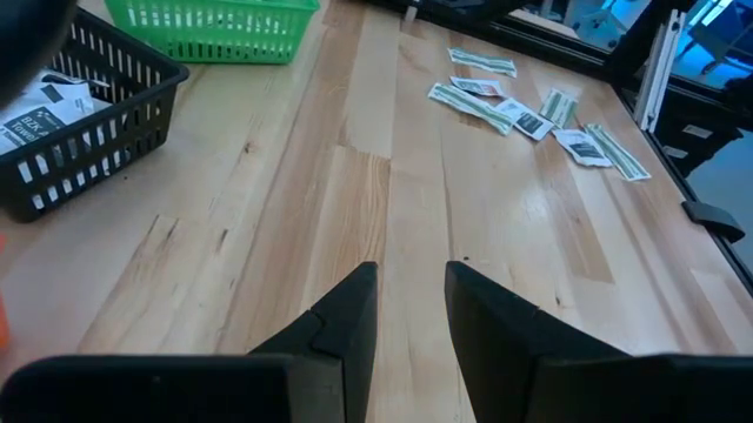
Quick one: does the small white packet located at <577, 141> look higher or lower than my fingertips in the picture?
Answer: Higher
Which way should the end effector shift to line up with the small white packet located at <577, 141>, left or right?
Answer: Right
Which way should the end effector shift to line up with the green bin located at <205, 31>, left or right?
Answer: Left
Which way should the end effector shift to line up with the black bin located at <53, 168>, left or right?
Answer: Left
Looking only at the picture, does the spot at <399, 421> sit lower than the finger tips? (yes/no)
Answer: Yes
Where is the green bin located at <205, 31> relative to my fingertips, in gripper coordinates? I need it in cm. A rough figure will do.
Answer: Left: 14 centimetres; up: 9 centimetres; forward: 22 centimetres
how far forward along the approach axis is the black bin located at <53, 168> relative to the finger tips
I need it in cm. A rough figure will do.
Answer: About 7 centimetres
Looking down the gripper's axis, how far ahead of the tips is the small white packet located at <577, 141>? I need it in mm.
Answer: About 311 millimetres
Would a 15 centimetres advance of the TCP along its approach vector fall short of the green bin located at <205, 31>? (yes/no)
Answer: Yes
